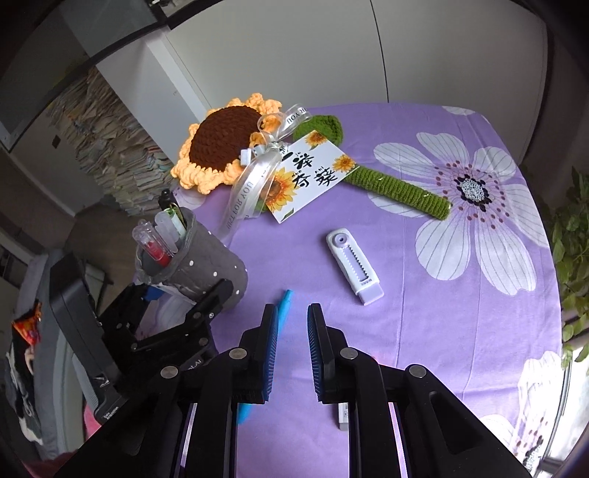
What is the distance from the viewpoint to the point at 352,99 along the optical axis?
51.0 centimetres

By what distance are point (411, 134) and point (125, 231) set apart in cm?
181.6

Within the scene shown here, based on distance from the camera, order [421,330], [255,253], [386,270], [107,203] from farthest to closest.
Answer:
[107,203], [255,253], [386,270], [421,330]

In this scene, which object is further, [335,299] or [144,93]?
[144,93]

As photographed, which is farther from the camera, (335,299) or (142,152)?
(142,152)

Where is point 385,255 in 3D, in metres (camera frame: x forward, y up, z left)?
(0.208, -0.004, -0.090)

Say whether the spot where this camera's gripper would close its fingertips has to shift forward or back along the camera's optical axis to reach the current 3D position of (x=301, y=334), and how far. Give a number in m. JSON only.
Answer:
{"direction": "forward", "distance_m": 0.068}

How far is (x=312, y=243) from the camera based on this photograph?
23.9 cm

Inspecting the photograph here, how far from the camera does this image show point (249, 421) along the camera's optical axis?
168 millimetres

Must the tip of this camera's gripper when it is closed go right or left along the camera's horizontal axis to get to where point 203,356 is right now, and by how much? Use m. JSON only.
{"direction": "left", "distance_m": 0.065}

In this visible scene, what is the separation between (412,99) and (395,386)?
67.3 centimetres

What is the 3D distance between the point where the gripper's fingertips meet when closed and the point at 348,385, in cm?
6.6

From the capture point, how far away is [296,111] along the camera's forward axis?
0.275 metres

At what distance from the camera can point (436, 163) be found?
0.777 feet

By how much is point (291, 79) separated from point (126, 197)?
1.336 meters

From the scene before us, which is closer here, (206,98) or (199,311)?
(199,311)

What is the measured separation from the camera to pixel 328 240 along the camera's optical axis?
0.219 m

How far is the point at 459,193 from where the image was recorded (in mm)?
209

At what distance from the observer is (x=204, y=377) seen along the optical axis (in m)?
0.066

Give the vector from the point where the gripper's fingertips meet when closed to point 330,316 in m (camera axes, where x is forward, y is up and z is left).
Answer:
(0.068, -0.022, -0.033)

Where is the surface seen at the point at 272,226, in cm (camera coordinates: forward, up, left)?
(26.6, 2.9, 2.4)

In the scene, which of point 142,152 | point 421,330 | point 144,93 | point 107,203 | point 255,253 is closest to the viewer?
point 421,330

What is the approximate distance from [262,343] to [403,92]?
665 millimetres

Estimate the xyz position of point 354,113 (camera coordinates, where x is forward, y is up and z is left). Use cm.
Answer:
(32.9, 23.7, -10.6)

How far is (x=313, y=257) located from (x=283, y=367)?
0.369 ft

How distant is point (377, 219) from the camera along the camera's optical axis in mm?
229

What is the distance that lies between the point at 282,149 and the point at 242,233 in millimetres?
119
